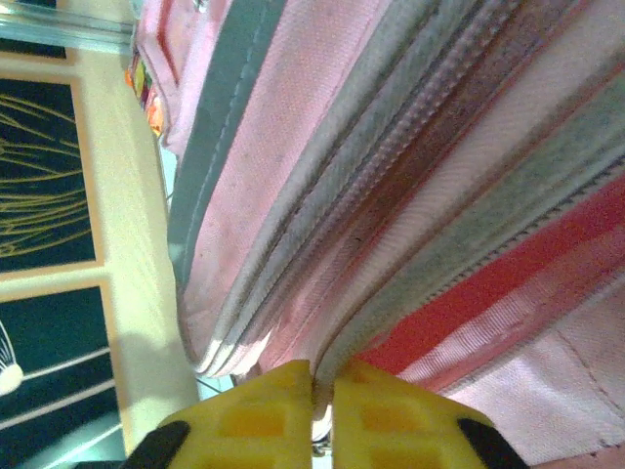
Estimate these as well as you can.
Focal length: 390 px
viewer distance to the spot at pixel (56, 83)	25.5 inches
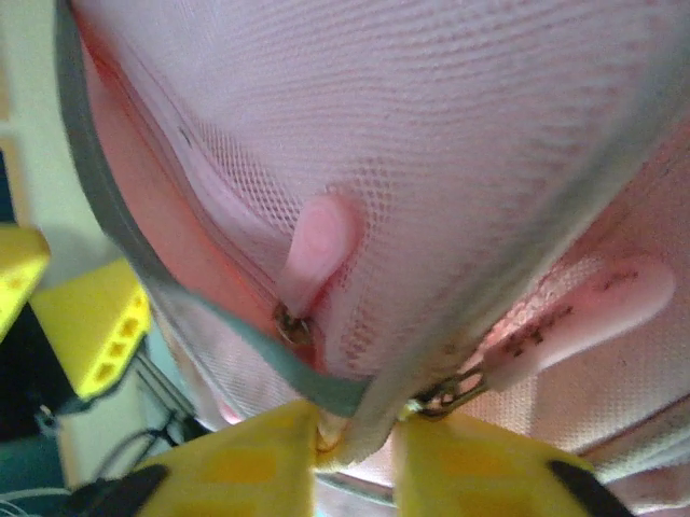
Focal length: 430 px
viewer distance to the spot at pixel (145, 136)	5.1 inches
